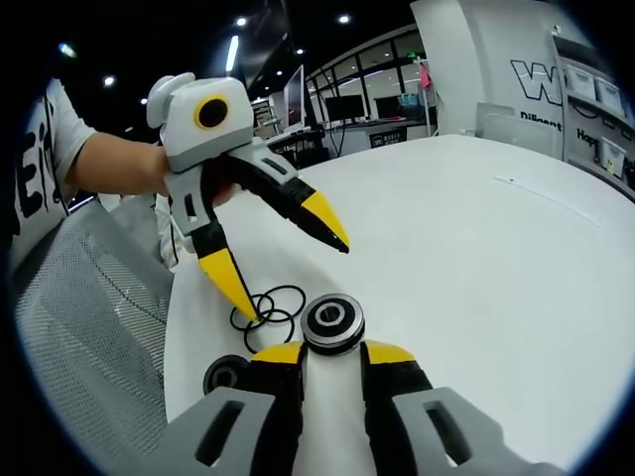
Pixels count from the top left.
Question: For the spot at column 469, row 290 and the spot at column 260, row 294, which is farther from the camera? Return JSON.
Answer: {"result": "spot at column 260, row 294"}

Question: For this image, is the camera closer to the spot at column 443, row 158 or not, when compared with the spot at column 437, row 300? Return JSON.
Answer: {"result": false}

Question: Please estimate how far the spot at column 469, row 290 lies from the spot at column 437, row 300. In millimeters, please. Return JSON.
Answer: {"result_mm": 31}

